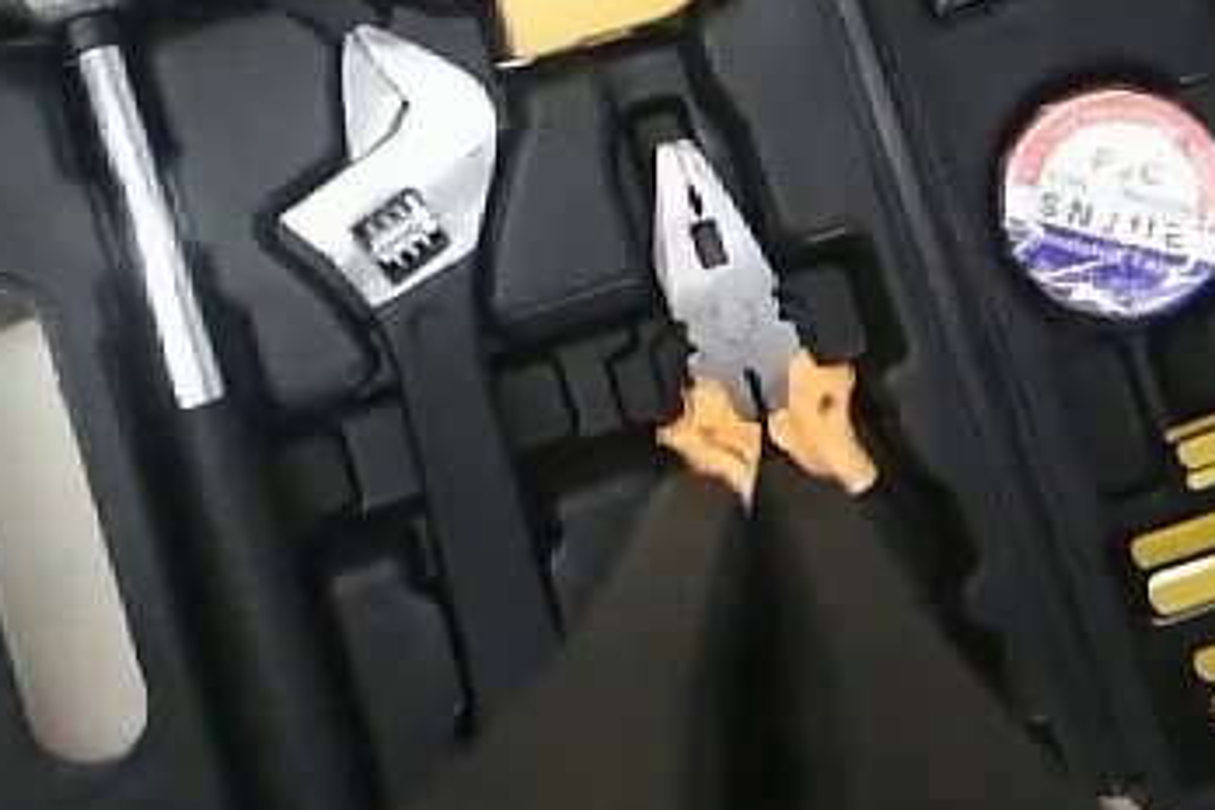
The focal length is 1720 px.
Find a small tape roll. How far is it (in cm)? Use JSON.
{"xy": [1118, 200], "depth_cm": 37.3}
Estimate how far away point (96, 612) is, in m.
0.37
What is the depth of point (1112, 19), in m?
0.39
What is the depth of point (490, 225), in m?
0.36
